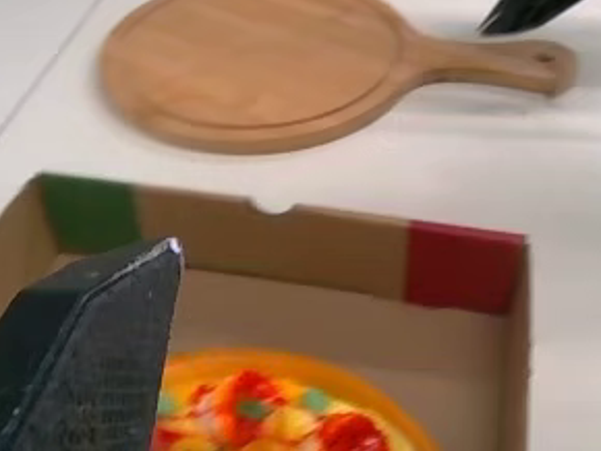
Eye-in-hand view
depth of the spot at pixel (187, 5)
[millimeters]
543 millimeters
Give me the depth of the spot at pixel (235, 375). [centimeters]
31.3 centimeters
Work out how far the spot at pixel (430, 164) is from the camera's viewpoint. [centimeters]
43.1 centimeters
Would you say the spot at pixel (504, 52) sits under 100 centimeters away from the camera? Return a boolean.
True
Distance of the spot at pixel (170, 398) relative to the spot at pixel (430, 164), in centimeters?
19.0 centimeters
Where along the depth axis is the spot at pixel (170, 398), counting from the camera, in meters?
0.316 meters
